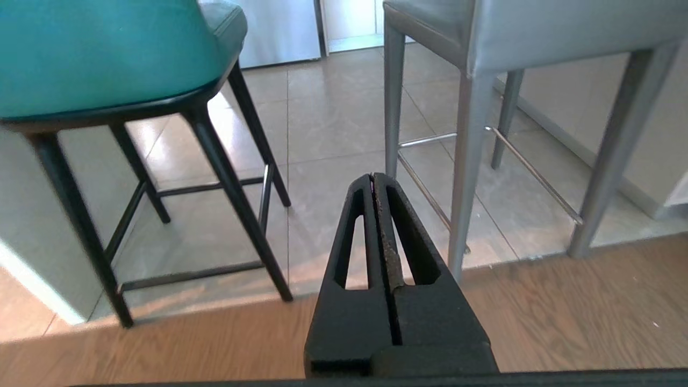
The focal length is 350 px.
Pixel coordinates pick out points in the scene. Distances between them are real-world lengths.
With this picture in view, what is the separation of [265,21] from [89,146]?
55.08 inches

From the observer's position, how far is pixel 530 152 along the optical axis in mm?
1243

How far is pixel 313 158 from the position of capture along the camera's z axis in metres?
1.35

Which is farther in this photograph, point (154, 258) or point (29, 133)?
point (154, 258)

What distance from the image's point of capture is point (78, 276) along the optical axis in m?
0.85

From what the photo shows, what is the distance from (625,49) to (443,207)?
2.023ft

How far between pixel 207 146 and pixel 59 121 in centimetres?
21.2

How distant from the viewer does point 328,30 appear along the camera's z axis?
2.18 meters

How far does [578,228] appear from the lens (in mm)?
841

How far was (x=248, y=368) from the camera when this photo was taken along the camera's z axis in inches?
29.24

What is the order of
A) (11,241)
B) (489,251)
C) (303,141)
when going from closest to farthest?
(11,241) < (489,251) < (303,141)

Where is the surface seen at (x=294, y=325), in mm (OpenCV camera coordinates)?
(-129, 310, 812)

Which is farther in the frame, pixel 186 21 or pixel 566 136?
pixel 566 136

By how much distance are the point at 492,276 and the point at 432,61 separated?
61.40 inches

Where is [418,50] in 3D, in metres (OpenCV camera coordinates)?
(0.447, -0.925, 2.194)

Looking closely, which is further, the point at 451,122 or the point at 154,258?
the point at 451,122

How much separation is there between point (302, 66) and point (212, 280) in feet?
5.29

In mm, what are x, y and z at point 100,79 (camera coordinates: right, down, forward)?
(-341, -158, 465)

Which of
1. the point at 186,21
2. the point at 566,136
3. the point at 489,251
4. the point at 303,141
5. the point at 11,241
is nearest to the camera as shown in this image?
the point at 186,21

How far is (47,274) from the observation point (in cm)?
75.5

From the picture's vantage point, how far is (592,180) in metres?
0.76

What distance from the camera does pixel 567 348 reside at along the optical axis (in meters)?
0.72

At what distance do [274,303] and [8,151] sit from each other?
66.1 cm
